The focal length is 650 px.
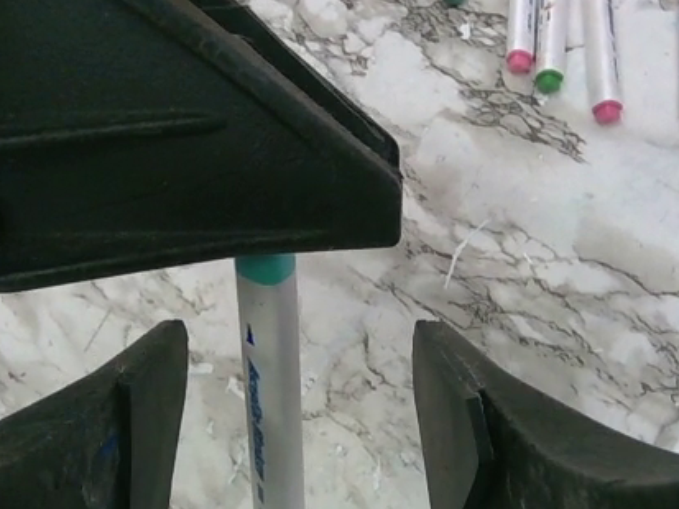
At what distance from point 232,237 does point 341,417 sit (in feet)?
0.750

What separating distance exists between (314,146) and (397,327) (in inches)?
8.83

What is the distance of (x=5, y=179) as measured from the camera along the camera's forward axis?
10.8cm

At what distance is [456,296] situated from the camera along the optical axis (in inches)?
12.41

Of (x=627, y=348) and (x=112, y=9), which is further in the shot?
(x=627, y=348)

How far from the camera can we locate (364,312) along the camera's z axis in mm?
329

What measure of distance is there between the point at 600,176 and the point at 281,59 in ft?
0.734

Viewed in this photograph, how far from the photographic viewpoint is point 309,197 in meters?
0.111

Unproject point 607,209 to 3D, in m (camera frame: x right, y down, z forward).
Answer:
(0.123, -0.021, 0.298)

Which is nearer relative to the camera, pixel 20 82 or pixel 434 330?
pixel 20 82

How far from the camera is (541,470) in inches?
2.62

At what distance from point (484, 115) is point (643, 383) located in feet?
0.477

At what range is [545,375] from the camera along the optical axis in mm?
296

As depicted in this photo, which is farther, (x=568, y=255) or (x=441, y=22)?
(x=441, y=22)

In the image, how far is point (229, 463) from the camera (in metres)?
0.341

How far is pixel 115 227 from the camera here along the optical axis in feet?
0.369

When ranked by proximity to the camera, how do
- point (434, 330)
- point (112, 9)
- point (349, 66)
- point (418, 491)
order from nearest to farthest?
point (112, 9) < point (434, 330) < point (418, 491) < point (349, 66)

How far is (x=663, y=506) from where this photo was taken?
0.046m

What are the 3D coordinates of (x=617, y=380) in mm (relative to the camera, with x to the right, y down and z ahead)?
(122, 55, 285)

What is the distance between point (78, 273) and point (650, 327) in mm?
253

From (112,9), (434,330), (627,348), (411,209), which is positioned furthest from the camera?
(411,209)

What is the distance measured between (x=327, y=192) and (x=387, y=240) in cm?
1.4

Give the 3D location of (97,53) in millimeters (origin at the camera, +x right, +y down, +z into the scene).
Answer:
(-38, -31, 100)
